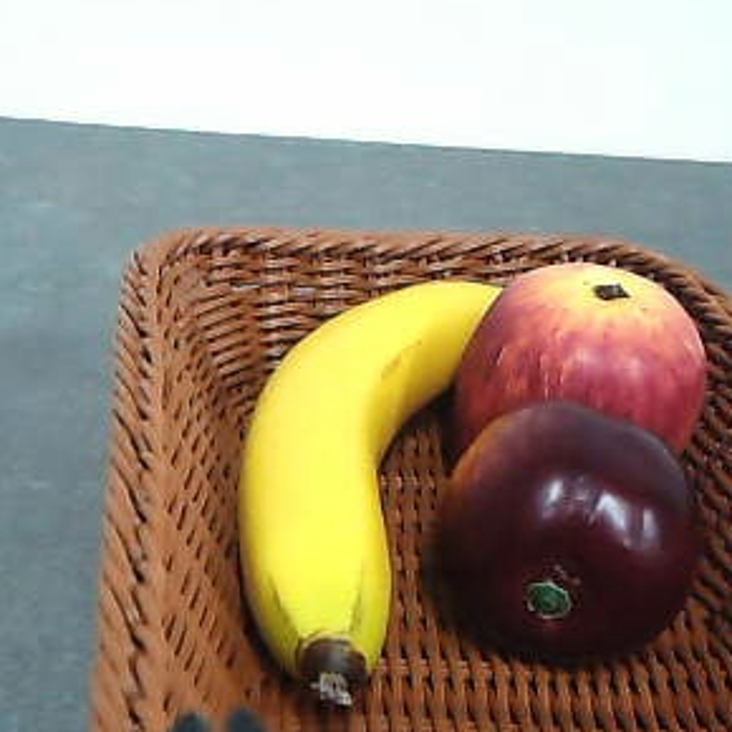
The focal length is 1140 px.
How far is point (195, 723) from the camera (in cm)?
12.0
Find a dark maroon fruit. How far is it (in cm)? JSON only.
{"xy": [569, 528], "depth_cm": 27.0}
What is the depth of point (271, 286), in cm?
38.6
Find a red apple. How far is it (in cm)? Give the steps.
Position in the image: (584, 344)
Opposite edges: (466, 355), (706, 358)
Apparent size = sqrt((706 - 466)^2 + (358 - 355)^2) = 240 px
Physical size ≈ 6.6 cm
Depth = focal length * physical size / apparent size = 1140 * 6.6 / 240 = 31.4 cm
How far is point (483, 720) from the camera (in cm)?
27.7
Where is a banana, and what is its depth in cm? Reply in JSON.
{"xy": [326, 485], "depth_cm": 28.6}
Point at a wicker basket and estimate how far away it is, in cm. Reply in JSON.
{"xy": [175, 523], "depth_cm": 26.5}
